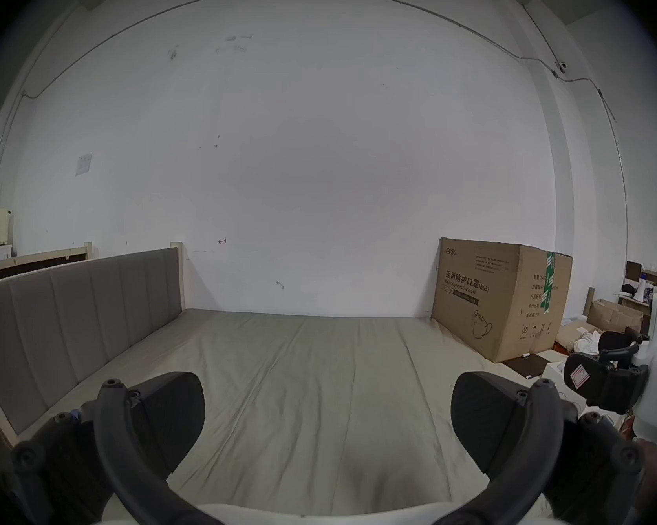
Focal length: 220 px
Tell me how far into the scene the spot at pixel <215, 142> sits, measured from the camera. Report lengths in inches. 41.5 in.
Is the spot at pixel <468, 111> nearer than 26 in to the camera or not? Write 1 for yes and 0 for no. 0
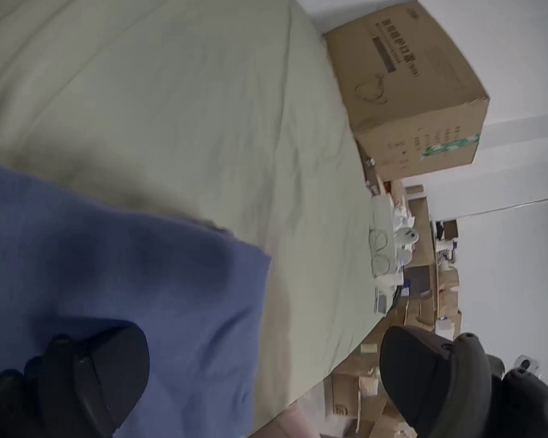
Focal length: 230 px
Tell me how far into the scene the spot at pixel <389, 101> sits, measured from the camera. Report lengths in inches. 24.5 in.
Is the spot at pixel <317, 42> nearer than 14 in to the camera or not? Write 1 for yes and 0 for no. 0
